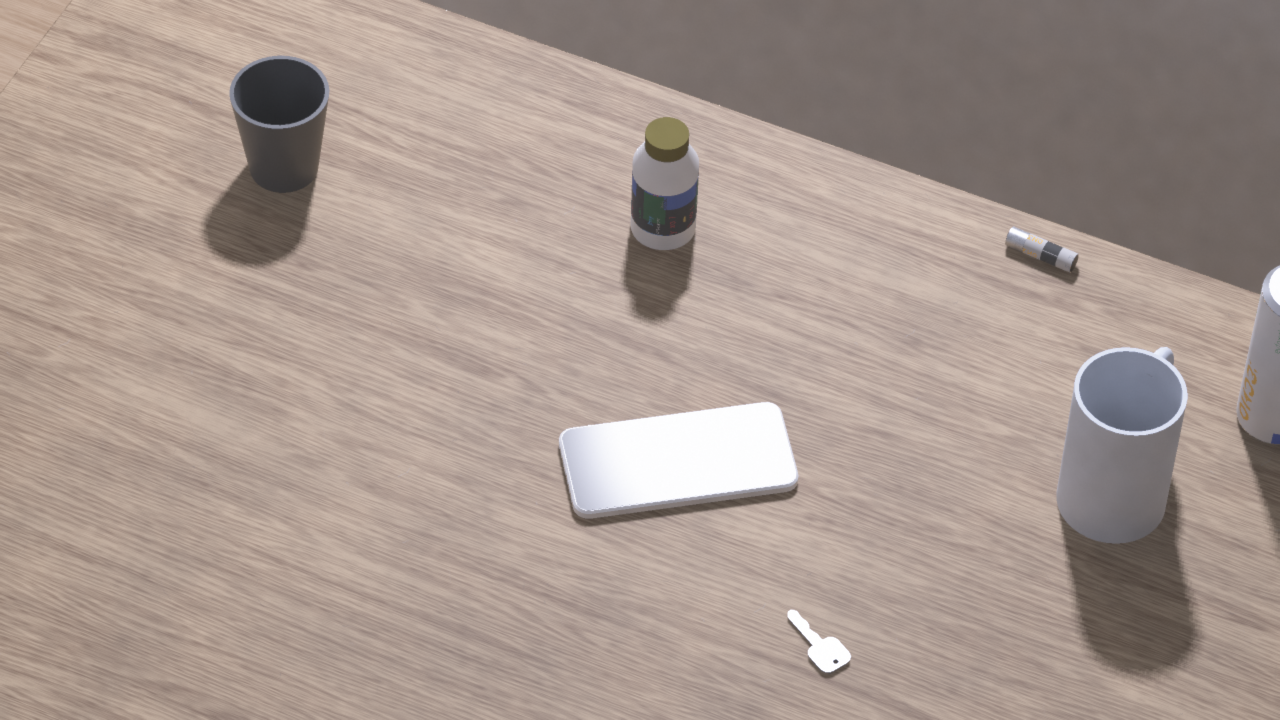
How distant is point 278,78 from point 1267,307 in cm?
70.6

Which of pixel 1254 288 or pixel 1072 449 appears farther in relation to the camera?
pixel 1254 288

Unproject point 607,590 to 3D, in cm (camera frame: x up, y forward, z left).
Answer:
(-14.9, 270.7, 2.1)

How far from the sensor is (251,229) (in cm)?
289.6

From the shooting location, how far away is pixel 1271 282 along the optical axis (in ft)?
8.89

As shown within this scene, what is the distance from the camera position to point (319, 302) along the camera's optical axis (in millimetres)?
2856

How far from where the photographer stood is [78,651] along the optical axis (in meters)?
2.67

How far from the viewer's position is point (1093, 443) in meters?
2.67

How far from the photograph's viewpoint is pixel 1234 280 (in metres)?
3.42

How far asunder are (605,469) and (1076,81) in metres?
0.74

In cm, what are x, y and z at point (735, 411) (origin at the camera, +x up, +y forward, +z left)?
(-3.4, 279.3, -6.4)

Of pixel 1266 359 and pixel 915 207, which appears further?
pixel 915 207

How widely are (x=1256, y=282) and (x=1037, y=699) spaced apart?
839 millimetres

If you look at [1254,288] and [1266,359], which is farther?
[1254,288]

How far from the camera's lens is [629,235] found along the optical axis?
2.90 metres

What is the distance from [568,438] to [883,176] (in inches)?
12.97

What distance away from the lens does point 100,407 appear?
2793mm

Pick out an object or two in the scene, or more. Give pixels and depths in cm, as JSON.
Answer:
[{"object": "cup", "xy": [281, 120], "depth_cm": 293.1}, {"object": "bottle", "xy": [664, 186], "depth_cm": 284.3}]
